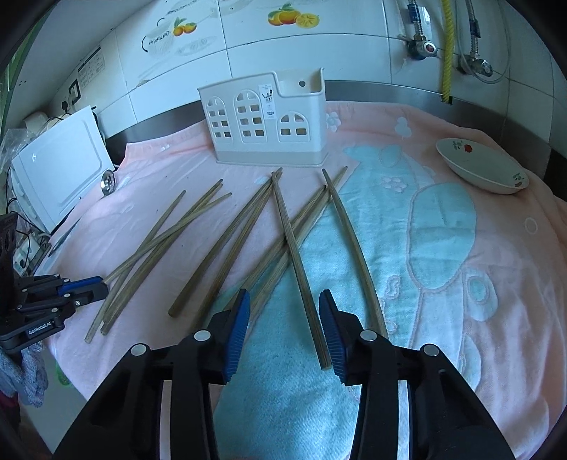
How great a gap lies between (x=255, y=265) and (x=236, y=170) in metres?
0.201

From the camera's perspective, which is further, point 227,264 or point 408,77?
point 408,77

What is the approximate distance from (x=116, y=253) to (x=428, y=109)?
0.577 metres

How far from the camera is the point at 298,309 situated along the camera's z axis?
14.5 cm

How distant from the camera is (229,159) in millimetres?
342

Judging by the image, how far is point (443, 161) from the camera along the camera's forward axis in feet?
0.902

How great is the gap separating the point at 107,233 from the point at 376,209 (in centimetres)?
36.9

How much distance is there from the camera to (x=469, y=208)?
7.51 inches

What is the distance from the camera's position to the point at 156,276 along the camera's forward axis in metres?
0.184

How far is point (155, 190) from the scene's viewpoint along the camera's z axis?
32.6cm

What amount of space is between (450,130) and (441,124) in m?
0.023

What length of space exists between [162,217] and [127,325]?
0.155 metres

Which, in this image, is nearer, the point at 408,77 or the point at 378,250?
the point at 378,250

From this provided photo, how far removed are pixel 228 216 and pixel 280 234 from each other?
0.070m

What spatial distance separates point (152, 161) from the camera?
447mm

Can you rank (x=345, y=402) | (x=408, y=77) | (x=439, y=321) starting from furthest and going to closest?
1. (x=408, y=77)
2. (x=439, y=321)
3. (x=345, y=402)

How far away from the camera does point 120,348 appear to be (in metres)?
0.128

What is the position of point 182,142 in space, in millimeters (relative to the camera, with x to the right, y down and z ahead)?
(-235, -232, 436)

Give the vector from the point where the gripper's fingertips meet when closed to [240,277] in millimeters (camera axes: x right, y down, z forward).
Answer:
(-35, -7, 43)

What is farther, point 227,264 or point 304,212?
point 304,212

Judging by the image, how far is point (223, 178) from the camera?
1.007ft

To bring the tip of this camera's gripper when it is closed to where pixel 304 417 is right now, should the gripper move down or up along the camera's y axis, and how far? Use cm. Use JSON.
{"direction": "down", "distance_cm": 6.2}

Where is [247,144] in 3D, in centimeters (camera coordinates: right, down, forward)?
(-5.3, -14.7, 30.6)

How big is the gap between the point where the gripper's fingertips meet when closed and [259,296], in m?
0.031

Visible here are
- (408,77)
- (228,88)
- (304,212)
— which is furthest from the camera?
(408,77)

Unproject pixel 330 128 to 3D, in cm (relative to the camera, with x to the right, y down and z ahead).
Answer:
(9.3, -22.1, 38.5)

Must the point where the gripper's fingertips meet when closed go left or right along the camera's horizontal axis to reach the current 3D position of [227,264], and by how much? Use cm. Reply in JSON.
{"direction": "left", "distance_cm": 4.8}
